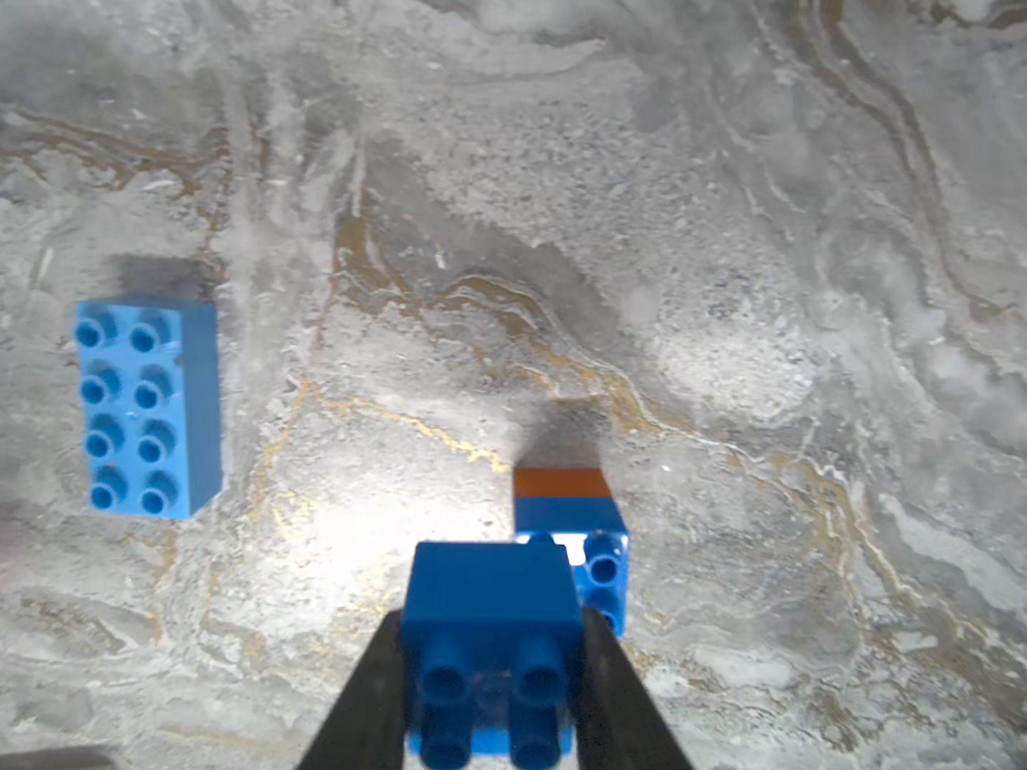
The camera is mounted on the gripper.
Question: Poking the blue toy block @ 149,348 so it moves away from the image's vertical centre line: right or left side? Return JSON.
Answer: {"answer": "right"}

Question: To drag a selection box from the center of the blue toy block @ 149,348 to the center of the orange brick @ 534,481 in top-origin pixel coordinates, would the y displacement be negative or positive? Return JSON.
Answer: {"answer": "positive"}

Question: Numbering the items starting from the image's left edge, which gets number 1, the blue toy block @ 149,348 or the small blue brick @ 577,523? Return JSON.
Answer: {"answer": "the blue toy block"}

